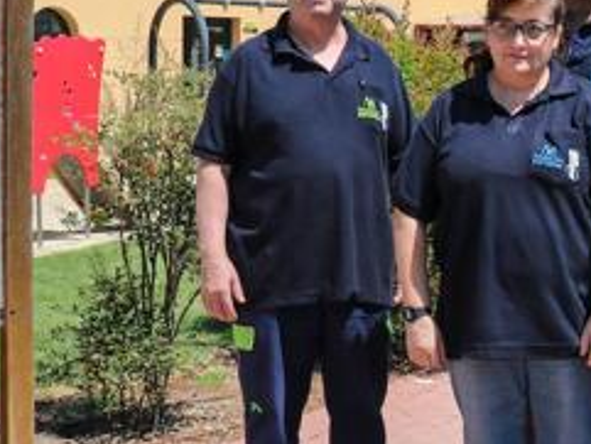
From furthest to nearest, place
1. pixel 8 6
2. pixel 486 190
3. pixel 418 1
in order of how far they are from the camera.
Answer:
pixel 418 1 > pixel 8 6 > pixel 486 190

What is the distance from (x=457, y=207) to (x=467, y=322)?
0.33m

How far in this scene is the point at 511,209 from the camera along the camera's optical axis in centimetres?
414

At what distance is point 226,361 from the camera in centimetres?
906

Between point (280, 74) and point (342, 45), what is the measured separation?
0.27 meters

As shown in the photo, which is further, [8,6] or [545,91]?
[8,6]

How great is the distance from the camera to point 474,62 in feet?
14.7

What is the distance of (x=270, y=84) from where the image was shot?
477 centimetres

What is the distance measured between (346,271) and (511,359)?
0.75 m

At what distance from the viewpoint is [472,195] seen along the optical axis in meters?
4.18

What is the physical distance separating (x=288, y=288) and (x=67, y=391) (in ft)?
11.4

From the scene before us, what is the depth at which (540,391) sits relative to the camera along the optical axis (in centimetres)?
427

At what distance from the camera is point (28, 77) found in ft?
19.2

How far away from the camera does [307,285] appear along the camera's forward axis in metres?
4.76

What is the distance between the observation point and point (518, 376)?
170 inches

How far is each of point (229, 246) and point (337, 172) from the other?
442 millimetres

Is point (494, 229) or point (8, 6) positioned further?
point (8, 6)

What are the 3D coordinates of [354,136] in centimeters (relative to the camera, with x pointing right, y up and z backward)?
(19, 28, -478)

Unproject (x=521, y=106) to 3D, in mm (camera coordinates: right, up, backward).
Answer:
(649, 331, -4209)

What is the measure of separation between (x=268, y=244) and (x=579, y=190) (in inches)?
43.5

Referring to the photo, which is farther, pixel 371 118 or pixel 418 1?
pixel 418 1

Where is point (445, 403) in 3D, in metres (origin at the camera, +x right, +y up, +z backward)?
(0.77, -0.93, -7.59)

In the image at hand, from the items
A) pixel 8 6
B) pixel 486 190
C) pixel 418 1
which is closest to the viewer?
pixel 486 190
